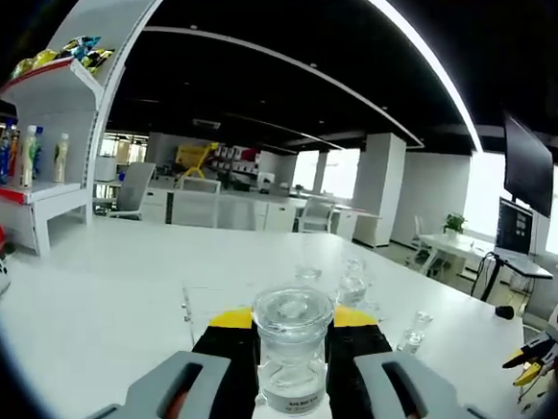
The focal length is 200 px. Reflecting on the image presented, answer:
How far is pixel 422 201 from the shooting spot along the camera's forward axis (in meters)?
4.01

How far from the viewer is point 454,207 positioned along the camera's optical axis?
3255 mm

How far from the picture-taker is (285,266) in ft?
2.14

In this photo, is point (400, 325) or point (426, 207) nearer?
point (400, 325)

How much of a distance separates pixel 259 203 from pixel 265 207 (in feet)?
0.29

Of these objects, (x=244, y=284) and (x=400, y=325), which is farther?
(x=244, y=284)

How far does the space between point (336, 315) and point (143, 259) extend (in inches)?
22.63

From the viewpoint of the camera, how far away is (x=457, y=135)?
273.5 cm

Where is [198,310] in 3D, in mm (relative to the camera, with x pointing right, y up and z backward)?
(-162, -199, -343)

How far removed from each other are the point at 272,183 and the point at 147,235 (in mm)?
4748

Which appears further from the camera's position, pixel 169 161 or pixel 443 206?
pixel 169 161

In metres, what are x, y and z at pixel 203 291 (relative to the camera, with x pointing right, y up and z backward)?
(-0.176, -0.187, -0.415)

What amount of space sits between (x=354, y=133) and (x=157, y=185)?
4.37 metres

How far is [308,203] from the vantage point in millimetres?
2666

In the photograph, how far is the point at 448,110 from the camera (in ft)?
7.21

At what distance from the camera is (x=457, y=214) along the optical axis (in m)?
1.97

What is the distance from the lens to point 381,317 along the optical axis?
15.53 inches
